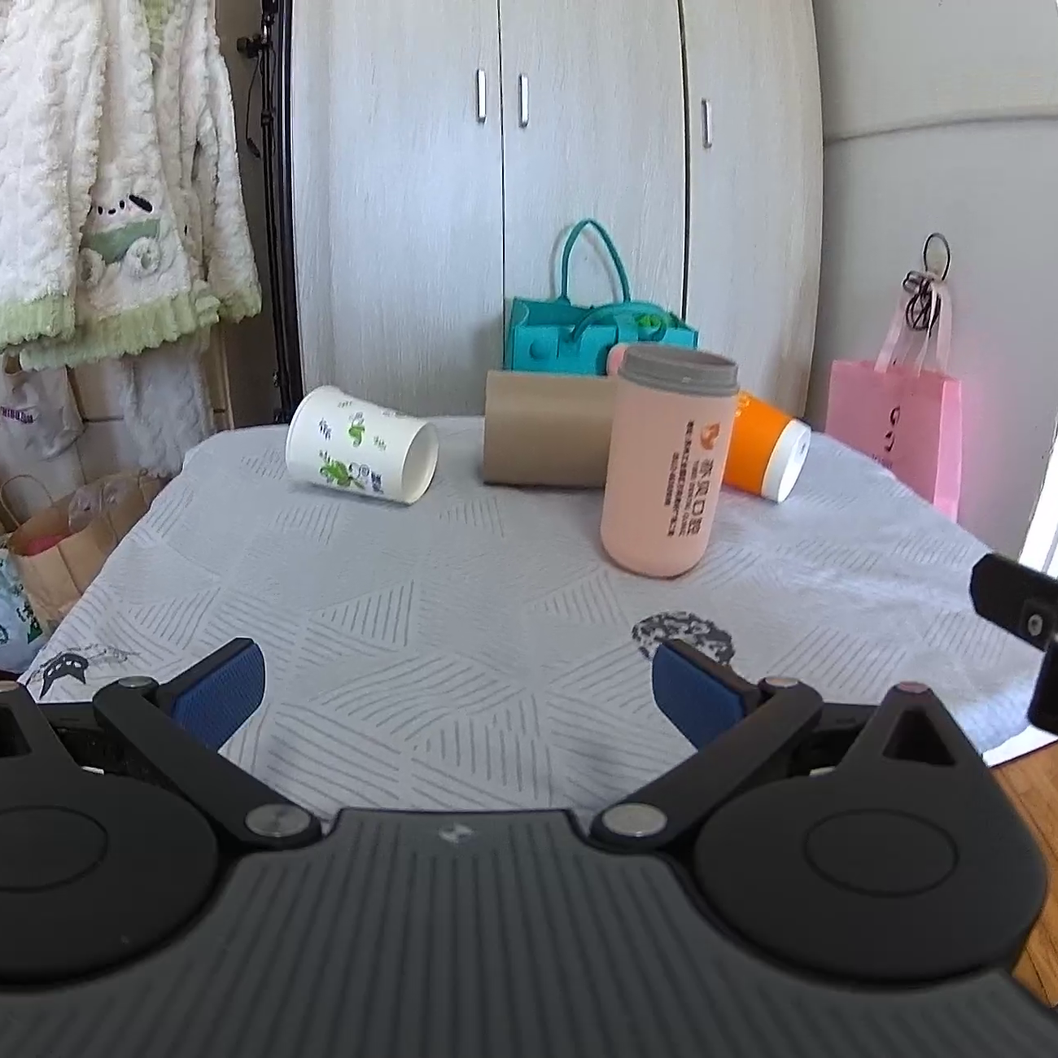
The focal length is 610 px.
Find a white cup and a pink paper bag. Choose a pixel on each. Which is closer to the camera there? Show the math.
White cup: pixel (356, 446), depth ≈ 36.5 cm
Pink paper bag: pixel (898, 413), depth ≈ 80.3 cm
Comparison: 36.5 < 80.3
Answer: white cup
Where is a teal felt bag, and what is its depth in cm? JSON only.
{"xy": [555, 336], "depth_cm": 83.6}
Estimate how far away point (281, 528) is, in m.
0.354
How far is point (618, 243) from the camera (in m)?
0.980
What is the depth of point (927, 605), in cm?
26.8
